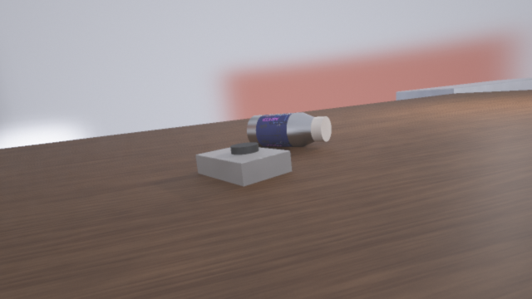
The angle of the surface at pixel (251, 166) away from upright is 0°.
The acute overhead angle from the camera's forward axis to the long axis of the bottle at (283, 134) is 54°.
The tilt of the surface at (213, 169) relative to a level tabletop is 90°.
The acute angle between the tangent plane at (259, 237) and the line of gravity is 90°.
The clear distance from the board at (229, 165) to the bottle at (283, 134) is 2.7 in.
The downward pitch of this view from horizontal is 10°.
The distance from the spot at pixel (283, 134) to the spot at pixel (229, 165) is 5.5 in.
